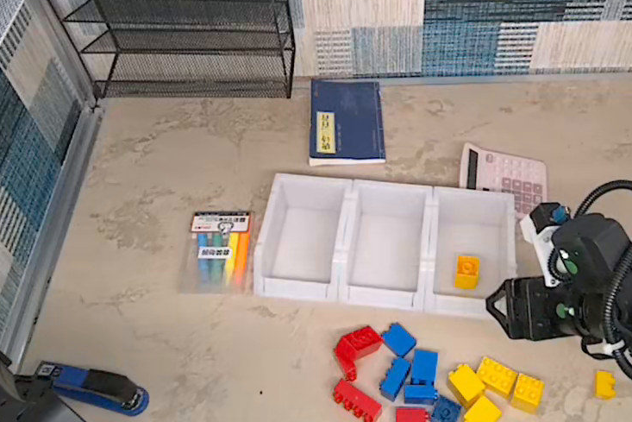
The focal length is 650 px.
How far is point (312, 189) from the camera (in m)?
1.002
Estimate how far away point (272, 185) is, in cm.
98.6
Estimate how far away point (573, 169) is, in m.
1.103
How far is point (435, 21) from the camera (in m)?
1.168
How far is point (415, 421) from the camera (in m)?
0.842
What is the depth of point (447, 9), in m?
1.155
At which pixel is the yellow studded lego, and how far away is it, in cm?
(495, 374), 86.5 cm
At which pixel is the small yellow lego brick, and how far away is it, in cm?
(607, 383), 86.4 cm
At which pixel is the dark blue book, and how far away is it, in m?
(347, 116), 1.167 m
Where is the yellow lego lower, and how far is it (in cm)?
(482, 418), 82.9 cm
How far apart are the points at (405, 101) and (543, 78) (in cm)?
27.7
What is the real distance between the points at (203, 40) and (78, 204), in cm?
35.4
